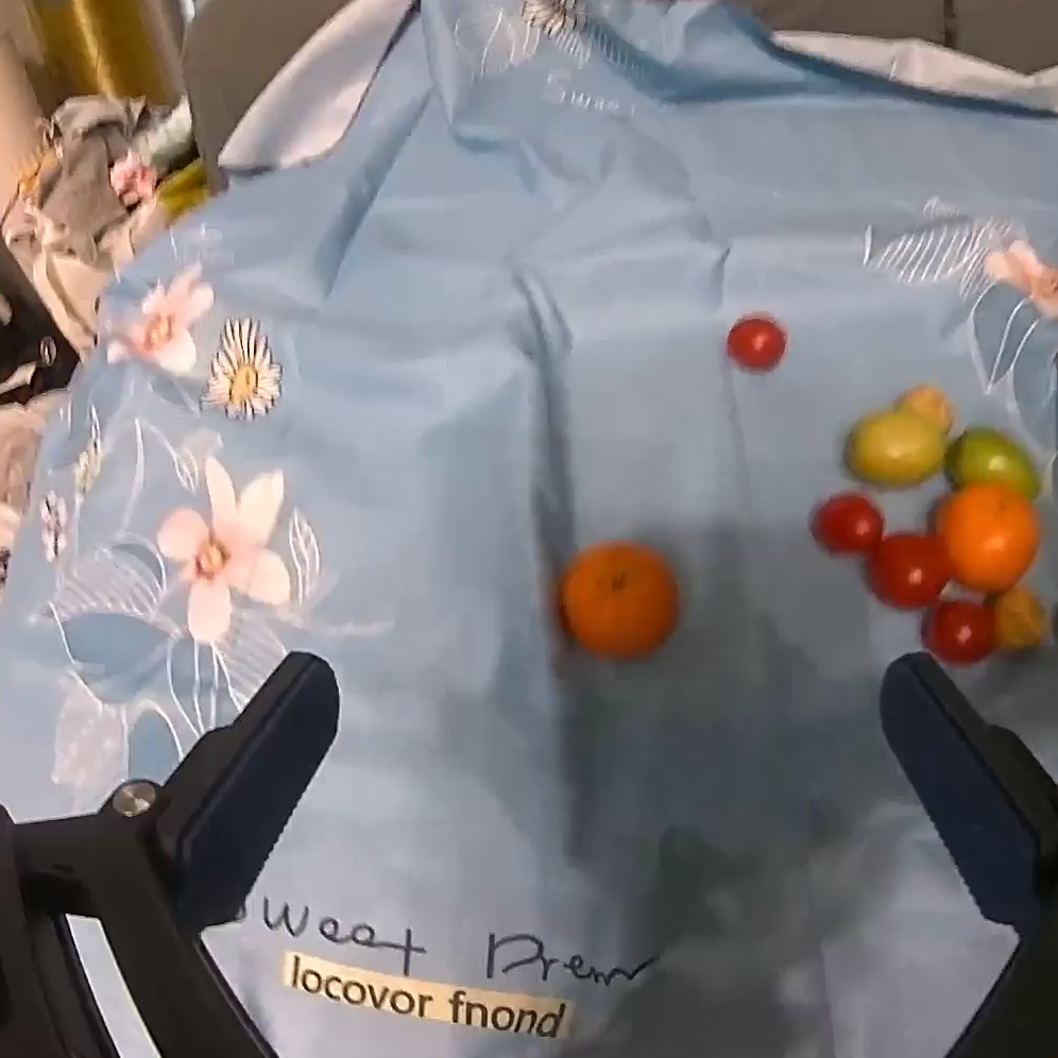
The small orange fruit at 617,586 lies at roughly 0.217 m from the camera.
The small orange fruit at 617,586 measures 0.041 m across.
